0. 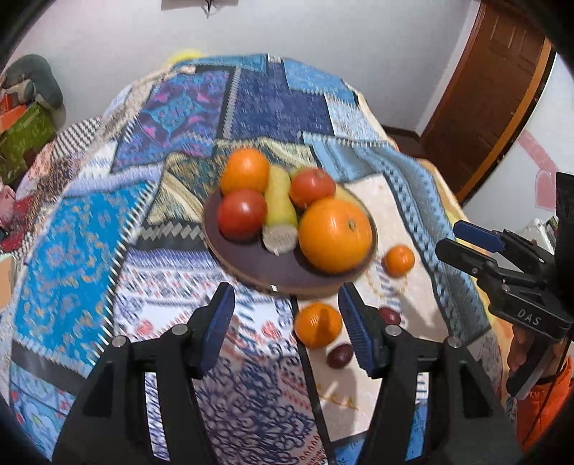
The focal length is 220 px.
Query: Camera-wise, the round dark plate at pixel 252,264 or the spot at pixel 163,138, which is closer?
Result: Comparing how far the round dark plate at pixel 252,264 and the spot at pixel 163,138 are from the camera, the nearer is the round dark plate at pixel 252,264.
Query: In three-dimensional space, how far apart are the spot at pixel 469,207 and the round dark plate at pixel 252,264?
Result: From the spot at pixel 469,207 to the round dark plate at pixel 252,264 it is 142.5 cm.
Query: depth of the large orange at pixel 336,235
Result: Looking through the camera, the large orange at pixel 336,235 is about 17.3 cm away.
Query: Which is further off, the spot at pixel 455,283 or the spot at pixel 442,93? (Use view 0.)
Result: Out of the spot at pixel 455,283 and the spot at pixel 442,93, the one further from the camera is the spot at pixel 442,93.
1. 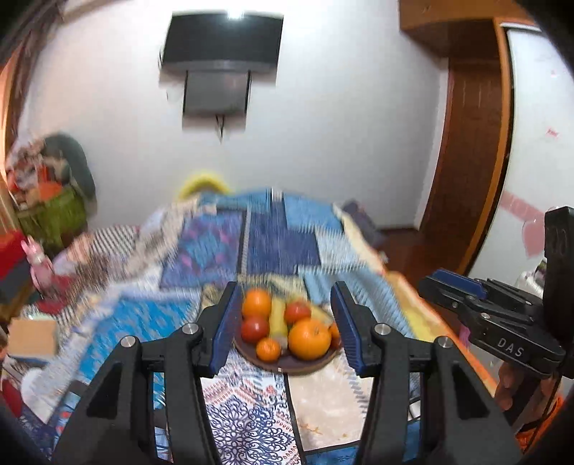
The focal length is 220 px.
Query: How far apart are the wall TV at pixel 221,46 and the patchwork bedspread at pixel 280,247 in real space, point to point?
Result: Taking depth into account, the wall TV at pixel 221,46 and the patchwork bedspread at pixel 280,247 are 124.0 cm apart.
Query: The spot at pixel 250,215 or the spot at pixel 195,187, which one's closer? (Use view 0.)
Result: Of the two, the spot at pixel 195,187 and the spot at pixel 250,215, the one nearest the camera is the spot at pixel 250,215.
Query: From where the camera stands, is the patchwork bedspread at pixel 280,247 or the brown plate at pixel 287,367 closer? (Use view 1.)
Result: Checking the patchwork bedspread at pixel 280,247 against the brown plate at pixel 287,367, the one with less depth is the brown plate.
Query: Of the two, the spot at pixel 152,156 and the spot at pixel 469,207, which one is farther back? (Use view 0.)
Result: Between the spot at pixel 152,156 and the spot at pixel 469,207, the greater distance from the camera belongs to the spot at pixel 469,207.
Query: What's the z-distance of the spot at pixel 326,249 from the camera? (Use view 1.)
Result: Along the camera's viewing axis, the spot at pixel 326,249 is 62.3 cm out.
